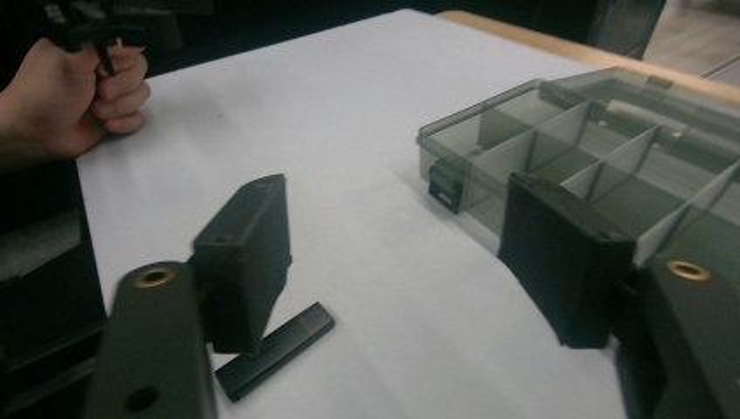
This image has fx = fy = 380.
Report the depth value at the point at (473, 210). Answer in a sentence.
That's 247 mm.

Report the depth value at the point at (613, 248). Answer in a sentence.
That's 72 mm.

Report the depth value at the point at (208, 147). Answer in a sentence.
That's 342 mm.

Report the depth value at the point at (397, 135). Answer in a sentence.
That's 337 mm.

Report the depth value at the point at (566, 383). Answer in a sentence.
That's 172 mm.

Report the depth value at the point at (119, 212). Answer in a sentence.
That's 285 mm.

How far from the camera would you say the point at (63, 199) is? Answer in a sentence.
I'd say 1088 mm.

